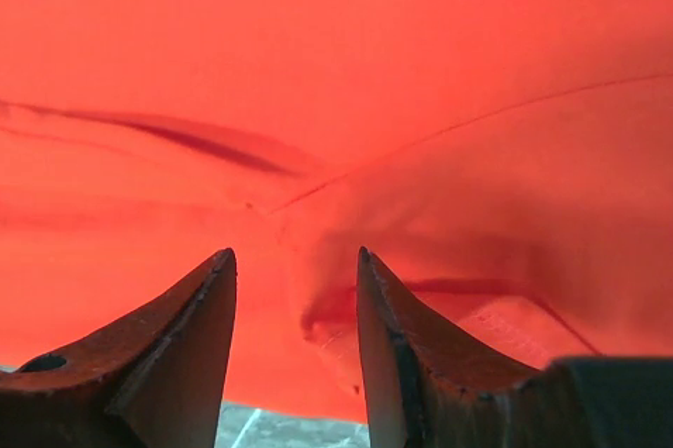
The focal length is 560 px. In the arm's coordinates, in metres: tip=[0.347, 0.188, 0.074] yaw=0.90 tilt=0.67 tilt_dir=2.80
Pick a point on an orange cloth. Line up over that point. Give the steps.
Orange cloth: pixel (473, 71)
Where the gripper would land: (342, 208)
Offset right in the image: about 0.044 m
Offset up in the image: about 0.049 m
Image right, in the arm's axes = (cos(yaw), sin(yaw)) = (cos(0.90), sin(0.90)) = (0.622, 0.783)
Image up, in the arm's axes = (-sin(yaw), cos(yaw)) = (-0.783, 0.622)
Move = offset right * image right + offset up * image up = 0.044 * (0.622, 0.783) + 0.049 * (-0.783, 0.622) = (-0.011, 0.065) m
New position = tip + move = (0.347, 0.188) + (-0.011, 0.065) = (0.336, 0.253) m
Length of the move = sqrt((-0.011)^2 + 0.065^2) = 0.066 m
Lined up already (within 0.02 m)? 0.066 >= 0.02, so no
